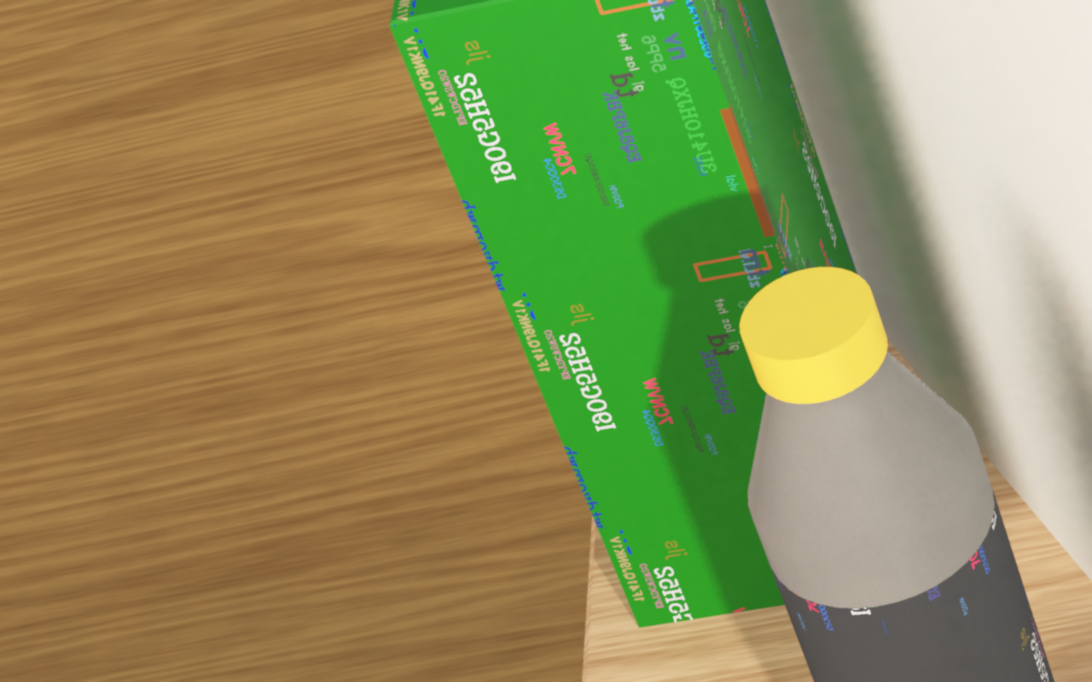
As for the bottle at pixel (876,501) and the spot at pixel (241,81), the farther away is the spot at pixel (241,81).
Ranking the spot at pixel (518,265) and the spot at pixel (347,246) by depth, the farther comes out as the spot at pixel (347,246).
With the spot at pixel (668,482) set to zero depth, the spot at pixel (562,465) sits at 46.8 inches.
